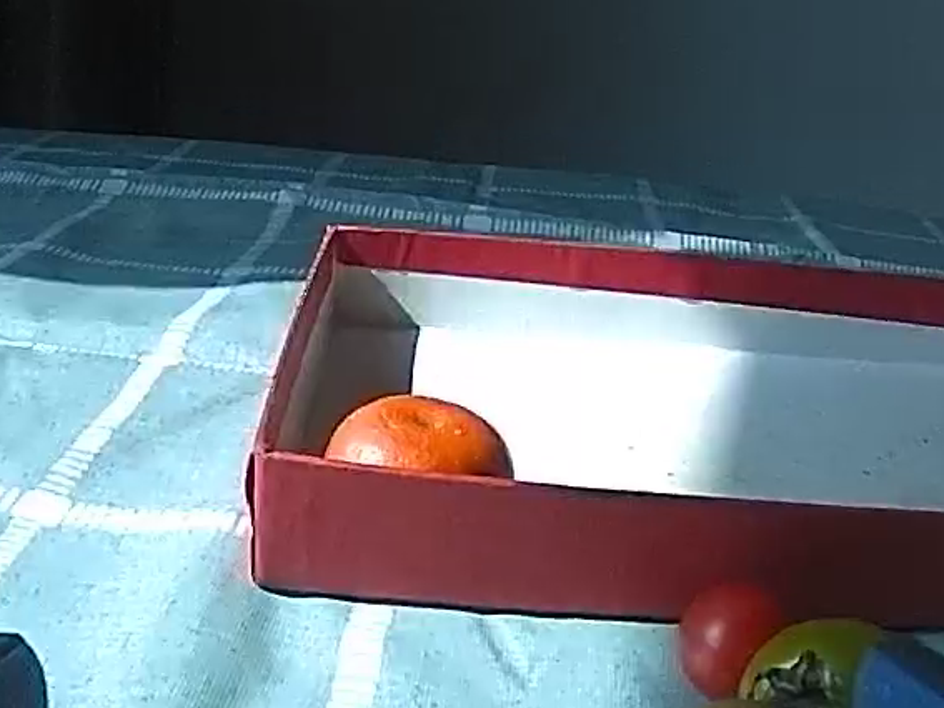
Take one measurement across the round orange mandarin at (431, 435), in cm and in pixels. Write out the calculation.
True size ≈ 3.9 cm
Edge pixels: (335, 428), (503, 441)
Size in the image = √((503 − 335)² + (441 − 428)²) = 169 px
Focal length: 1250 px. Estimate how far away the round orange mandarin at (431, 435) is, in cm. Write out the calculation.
Depth = focal length × true size / size in the image = 1250 × 3.9 / 169 = 28.8 cm
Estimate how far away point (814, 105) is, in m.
1.237
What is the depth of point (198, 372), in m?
0.389
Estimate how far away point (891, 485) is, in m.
0.356
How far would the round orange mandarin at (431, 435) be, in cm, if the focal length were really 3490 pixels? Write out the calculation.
Depth = focal length × true size / size in the image = 3490 × 3.9 / 169 = 80.5 cm
